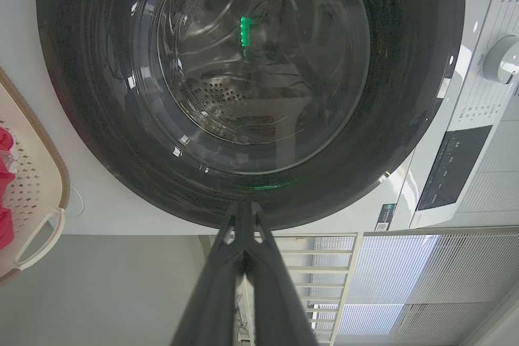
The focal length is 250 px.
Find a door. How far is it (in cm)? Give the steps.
Location: (82, 116)
Opposite edges: (63, 107), (431, 107)
Apparent span = 431 - 63 = 368 px
Real span ~ 45.3 cm
Distance from the camera = focal length * real span / apparent span = 250 * 45.3 / 368 = 30.8 cm
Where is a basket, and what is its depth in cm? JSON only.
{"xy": [55, 164], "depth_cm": 39.4}
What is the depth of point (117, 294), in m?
0.757
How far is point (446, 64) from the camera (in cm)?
27.1
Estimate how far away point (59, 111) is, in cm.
35.7
